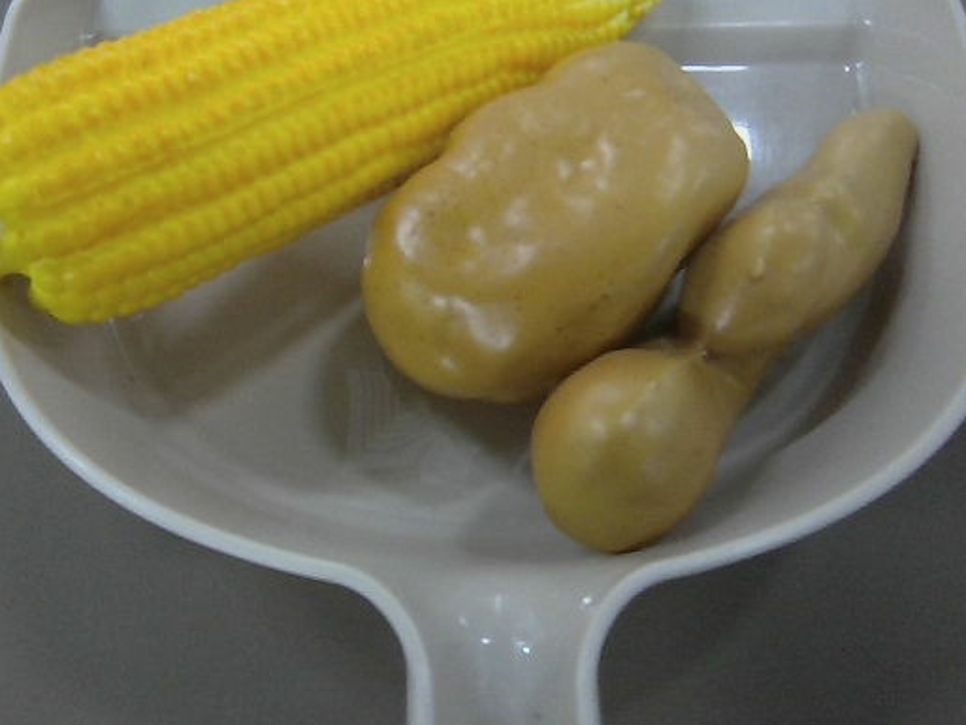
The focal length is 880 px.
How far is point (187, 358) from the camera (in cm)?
20.4
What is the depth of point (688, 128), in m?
0.179
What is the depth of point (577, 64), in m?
0.188
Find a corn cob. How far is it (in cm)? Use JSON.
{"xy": [177, 149], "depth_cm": 17.2}
